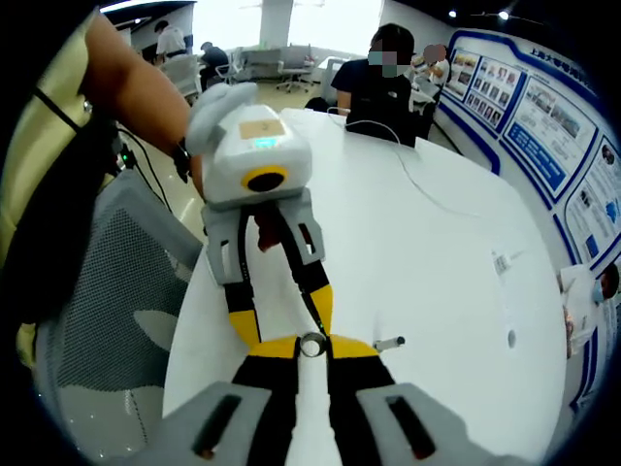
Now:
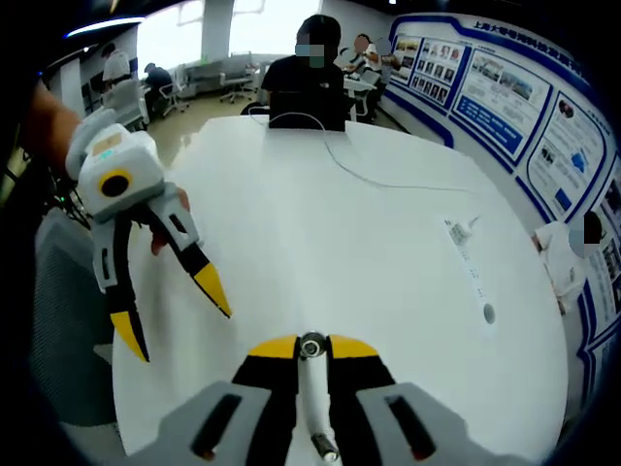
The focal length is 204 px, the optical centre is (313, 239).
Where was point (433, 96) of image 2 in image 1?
[486, 117]
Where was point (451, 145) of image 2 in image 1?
[498, 170]
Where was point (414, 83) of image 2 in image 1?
[469, 100]
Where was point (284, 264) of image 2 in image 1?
[369, 268]
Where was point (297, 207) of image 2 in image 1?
[379, 217]
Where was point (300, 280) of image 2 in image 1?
[381, 284]
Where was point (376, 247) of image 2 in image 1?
[440, 265]
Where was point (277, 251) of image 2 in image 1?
[363, 255]
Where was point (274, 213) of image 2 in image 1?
[359, 218]
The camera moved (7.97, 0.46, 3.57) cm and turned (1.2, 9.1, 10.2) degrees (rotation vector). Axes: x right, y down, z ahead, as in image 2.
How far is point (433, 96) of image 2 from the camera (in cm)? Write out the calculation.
Match in image 1: (486, 117)
Lens distortion: too large to triangulate
Depth ≈ 203.4 cm
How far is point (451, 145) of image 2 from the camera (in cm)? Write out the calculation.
Match in image 1: (498, 170)
Lens distortion: too large to triangulate
Depth ≈ 197.8 cm
